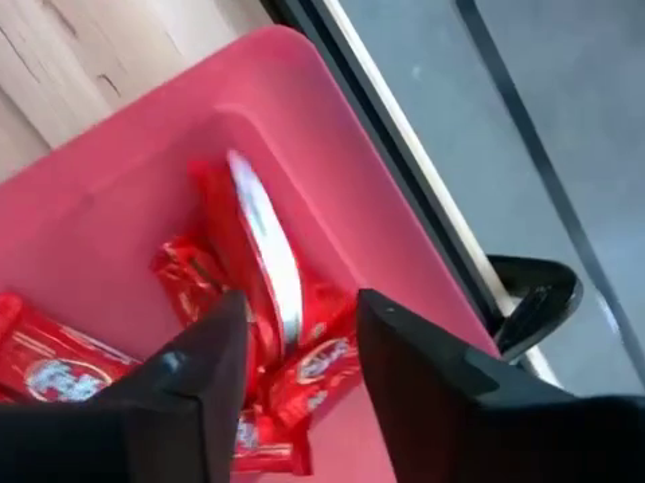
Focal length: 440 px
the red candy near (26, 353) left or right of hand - Left.
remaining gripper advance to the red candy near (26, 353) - 5.6 cm.
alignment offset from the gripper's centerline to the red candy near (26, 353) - 11.1 cm left / 5.3 cm down.
